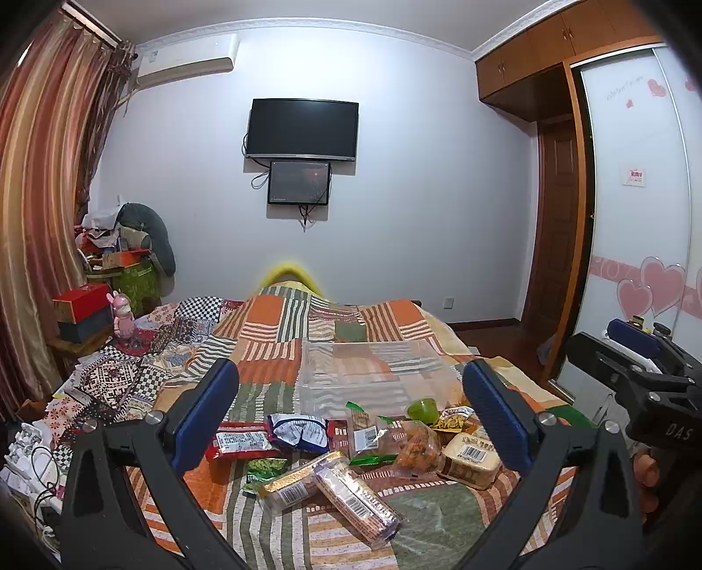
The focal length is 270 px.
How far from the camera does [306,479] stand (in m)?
0.25

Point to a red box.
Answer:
(83,302)

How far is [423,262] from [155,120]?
7.829 ft

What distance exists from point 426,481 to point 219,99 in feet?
7.22

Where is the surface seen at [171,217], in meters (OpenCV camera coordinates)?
(-1.282, -0.469, 1.564)

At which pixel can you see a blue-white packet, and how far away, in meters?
(300, 432), 0.331 meters

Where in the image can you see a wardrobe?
(636, 219)

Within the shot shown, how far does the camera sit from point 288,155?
1.56 metres

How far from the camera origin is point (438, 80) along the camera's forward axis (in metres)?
1.63

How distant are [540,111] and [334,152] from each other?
1.87m

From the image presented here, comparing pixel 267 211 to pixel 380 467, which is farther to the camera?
pixel 267 211

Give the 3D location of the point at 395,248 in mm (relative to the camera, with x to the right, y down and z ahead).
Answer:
(317, -257, 1935)

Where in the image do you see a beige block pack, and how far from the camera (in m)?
(471, 458), 0.251 m

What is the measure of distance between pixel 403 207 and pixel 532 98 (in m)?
1.48

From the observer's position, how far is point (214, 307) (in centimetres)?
113.6

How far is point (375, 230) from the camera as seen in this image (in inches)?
73.81

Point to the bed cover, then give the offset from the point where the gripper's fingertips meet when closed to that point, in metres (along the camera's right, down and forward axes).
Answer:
[281, 333], offset (-0.226, 0.124, 0.704)

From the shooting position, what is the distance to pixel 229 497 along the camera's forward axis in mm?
236

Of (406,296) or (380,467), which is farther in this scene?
(406,296)

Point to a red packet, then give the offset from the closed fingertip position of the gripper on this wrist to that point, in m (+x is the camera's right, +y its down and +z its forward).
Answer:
(243, 443), offset (-0.145, 0.180, 0.166)

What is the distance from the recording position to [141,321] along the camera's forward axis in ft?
3.23

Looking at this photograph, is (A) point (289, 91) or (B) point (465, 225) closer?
(A) point (289, 91)

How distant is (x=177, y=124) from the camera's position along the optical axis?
139.6 cm
